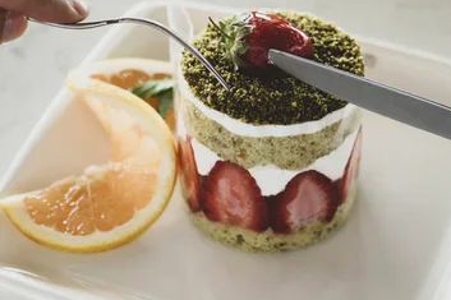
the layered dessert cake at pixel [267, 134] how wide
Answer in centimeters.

7.3 centimeters.

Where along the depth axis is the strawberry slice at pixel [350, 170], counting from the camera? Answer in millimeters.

651 millimeters.

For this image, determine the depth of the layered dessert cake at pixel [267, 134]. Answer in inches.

24.3 inches.

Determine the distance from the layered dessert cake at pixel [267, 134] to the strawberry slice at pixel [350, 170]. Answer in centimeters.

5.1 centimeters.

